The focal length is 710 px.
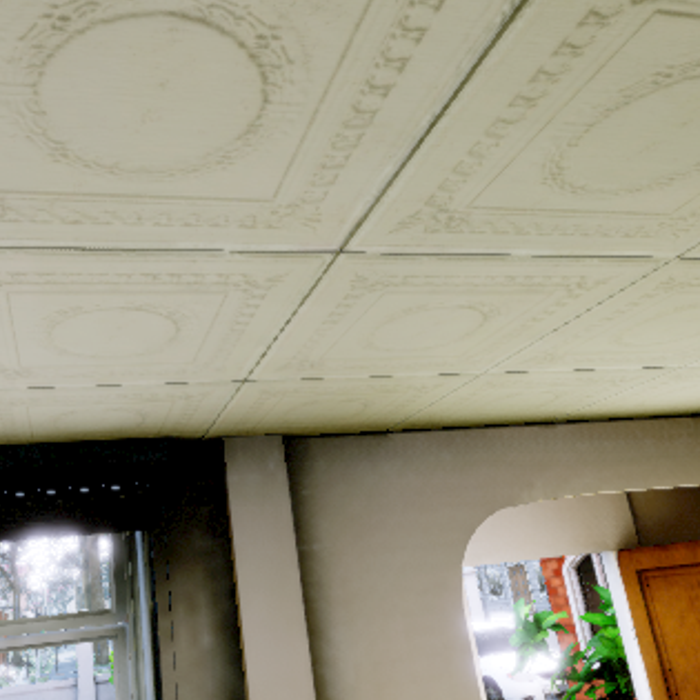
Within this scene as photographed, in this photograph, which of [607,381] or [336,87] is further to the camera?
[607,381]

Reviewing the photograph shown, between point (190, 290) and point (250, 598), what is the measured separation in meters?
1.89

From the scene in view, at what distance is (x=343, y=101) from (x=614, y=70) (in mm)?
456

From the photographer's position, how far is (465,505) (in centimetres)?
382

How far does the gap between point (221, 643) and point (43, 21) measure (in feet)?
9.28

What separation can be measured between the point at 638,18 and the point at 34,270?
1.25m

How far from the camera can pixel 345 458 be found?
12.0 feet

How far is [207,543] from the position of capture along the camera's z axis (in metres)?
3.25

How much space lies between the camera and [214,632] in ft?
10.3

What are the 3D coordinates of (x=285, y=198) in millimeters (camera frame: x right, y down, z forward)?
(-143, -307, 1469)

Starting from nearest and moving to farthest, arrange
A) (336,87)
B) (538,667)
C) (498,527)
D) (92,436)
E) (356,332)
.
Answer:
(336,87) → (356,332) → (92,436) → (498,527) → (538,667)

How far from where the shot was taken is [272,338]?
2228 mm

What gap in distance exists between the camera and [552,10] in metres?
1.12

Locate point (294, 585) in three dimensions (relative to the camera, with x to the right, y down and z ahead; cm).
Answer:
(-28, 110, 327)

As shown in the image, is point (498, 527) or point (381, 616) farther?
point (498, 527)

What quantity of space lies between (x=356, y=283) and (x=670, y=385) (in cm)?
238

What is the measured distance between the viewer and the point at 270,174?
1.37 metres

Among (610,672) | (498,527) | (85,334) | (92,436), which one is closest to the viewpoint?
(85,334)

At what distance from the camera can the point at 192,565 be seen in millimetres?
3192

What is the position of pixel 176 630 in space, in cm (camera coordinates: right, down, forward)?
(-79, 126, 307)

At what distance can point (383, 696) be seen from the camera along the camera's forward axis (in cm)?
331

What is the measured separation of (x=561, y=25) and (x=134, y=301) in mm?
1144

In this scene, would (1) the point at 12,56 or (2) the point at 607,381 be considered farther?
(2) the point at 607,381
